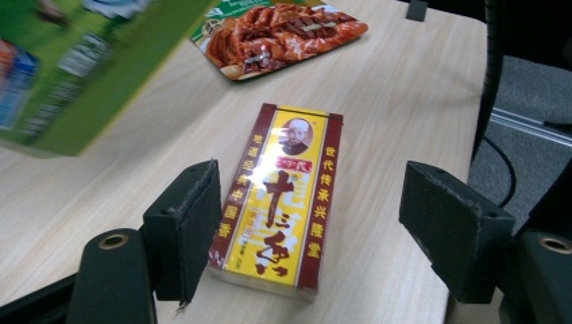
[request] How far apart are the surface at (x=240, y=37) and the surface at (x=143, y=92) in real space, point to point? Tell me briefly.
[reply] Close to 0.105 meters.
[request] Where in the image do you see the yellow-and-maroon flat box, and how far from the camera (in m)?
[reply] (x=281, y=203), 0.164 meters
[request] What is the distance between the camera and the surface at (x=122, y=165)? Tell me briefly.
[reply] Somewhere near 0.207 meters.
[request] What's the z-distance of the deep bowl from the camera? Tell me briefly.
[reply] No deep bowl in view, so I can't say.
